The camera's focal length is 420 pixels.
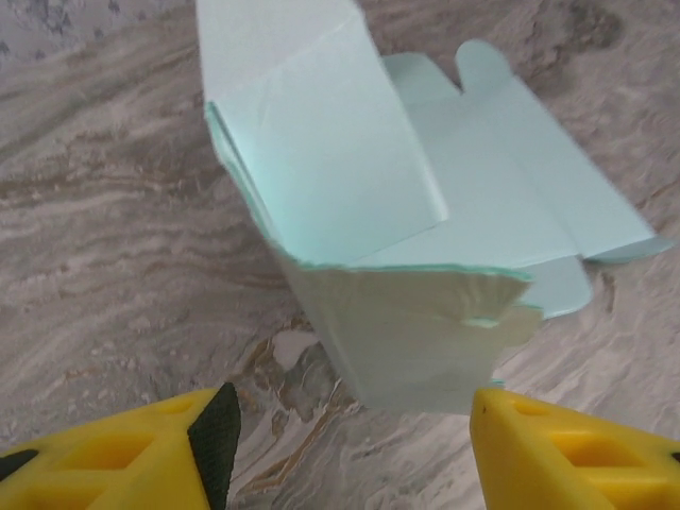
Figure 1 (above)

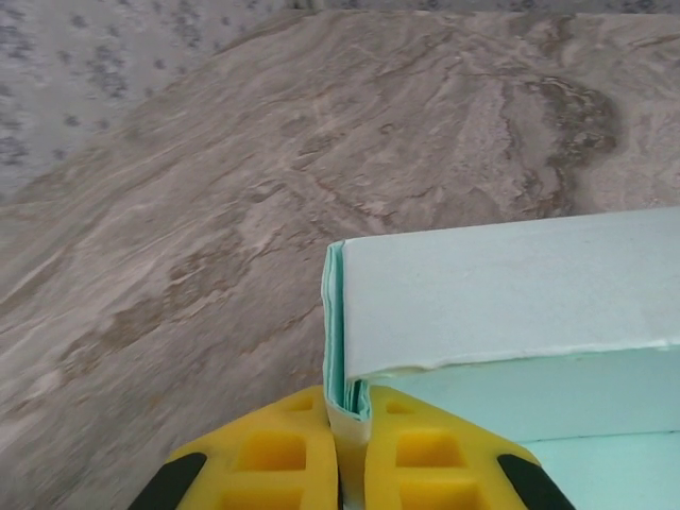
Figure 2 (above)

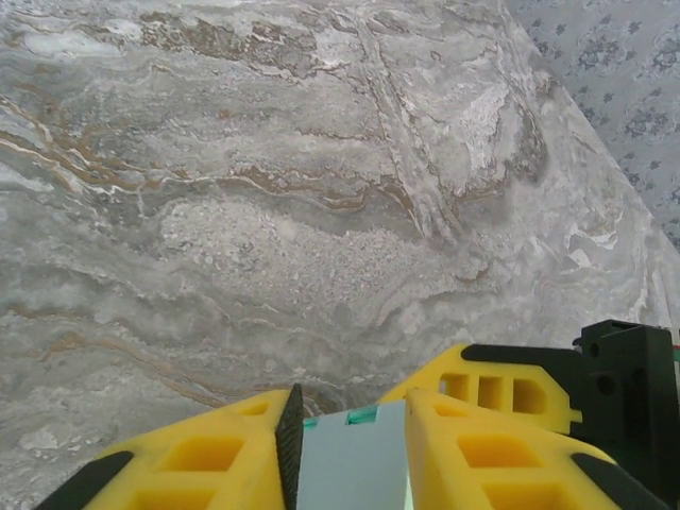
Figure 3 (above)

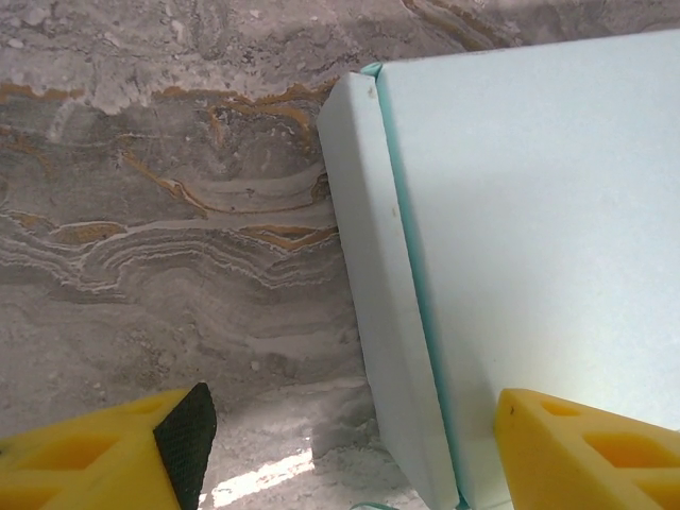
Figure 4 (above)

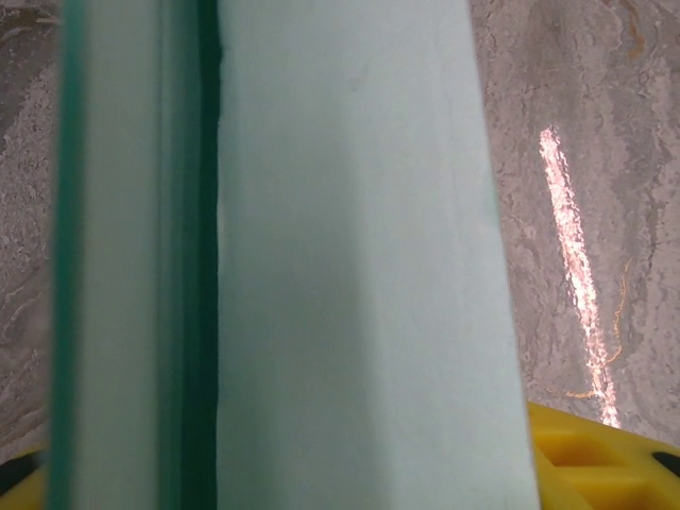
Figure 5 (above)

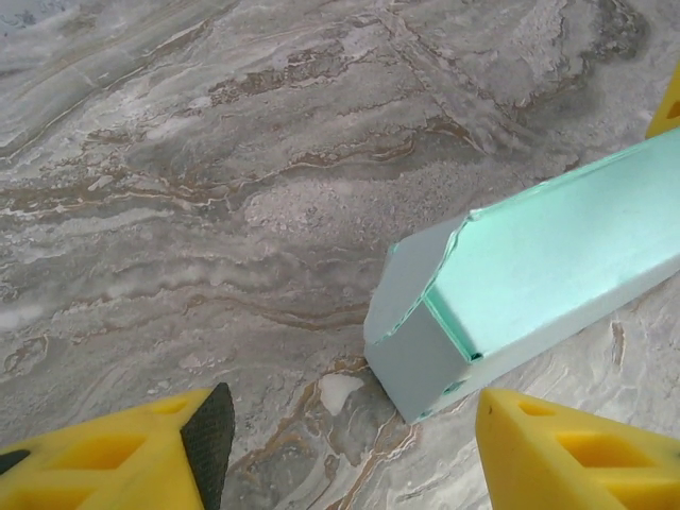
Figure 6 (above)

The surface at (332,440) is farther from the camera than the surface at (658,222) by 6.8 cm.
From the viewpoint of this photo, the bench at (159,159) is 28.2 cm away.
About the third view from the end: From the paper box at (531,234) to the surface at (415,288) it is 3.3 cm.
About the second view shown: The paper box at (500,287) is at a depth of 7.7 cm.
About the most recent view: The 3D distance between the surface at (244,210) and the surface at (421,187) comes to 11.4 cm.
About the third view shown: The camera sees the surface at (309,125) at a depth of 26.6 cm.
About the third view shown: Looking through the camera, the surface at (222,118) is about 23.2 cm away.
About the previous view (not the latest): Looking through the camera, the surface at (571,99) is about 16.5 cm away.
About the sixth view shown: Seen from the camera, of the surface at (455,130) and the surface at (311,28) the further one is the surface at (311,28).
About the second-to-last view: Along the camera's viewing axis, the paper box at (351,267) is 5.4 cm out.
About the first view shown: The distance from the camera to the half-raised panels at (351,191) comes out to 9.1 cm.
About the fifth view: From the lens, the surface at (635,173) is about 15.7 cm away.
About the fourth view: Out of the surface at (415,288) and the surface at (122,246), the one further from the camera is the surface at (122,246).
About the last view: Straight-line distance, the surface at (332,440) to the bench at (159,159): 21.2 cm.
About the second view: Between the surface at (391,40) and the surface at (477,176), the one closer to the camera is the surface at (477,176).
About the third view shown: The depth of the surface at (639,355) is 13.1 cm.
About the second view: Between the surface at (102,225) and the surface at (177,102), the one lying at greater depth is the surface at (177,102).
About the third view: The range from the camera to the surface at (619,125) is 57.6 cm.
